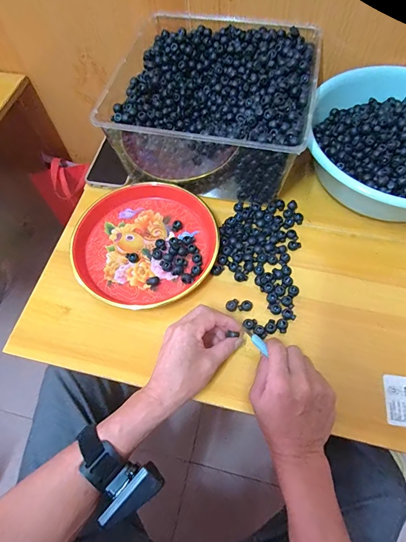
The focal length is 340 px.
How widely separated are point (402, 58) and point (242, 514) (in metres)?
0.905

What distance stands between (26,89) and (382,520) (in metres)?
1.022

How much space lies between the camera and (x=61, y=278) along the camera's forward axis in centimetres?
50.1

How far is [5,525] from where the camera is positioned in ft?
0.958

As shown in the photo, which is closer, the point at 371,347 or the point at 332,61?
the point at 371,347

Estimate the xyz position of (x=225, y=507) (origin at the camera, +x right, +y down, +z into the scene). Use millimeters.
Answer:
(49, 518, 736)

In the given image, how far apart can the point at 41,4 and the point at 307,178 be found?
553 millimetres

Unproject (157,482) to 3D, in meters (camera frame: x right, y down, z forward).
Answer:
(-0.048, 0.224, 0.357)

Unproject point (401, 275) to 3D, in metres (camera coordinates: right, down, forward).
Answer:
(0.283, 0.006, 0.480)

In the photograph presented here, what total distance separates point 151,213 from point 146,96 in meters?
0.177

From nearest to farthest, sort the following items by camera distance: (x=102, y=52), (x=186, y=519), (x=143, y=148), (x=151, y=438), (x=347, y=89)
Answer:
1. (x=143, y=148)
2. (x=347, y=89)
3. (x=102, y=52)
4. (x=186, y=519)
5. (x=151, y=438)

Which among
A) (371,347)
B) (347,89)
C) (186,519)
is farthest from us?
(186,519)

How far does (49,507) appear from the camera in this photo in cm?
30.8

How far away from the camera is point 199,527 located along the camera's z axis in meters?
0.720

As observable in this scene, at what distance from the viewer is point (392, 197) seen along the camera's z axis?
1.550 ft

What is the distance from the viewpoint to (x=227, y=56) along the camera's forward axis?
540 millimetres

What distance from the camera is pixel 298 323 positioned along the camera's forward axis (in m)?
0.463

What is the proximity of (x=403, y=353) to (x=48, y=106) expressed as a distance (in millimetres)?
876

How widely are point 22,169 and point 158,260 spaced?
2.027 feet

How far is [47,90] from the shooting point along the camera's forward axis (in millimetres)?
757

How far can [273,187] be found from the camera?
1.661ft

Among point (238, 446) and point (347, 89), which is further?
point (238, 446)
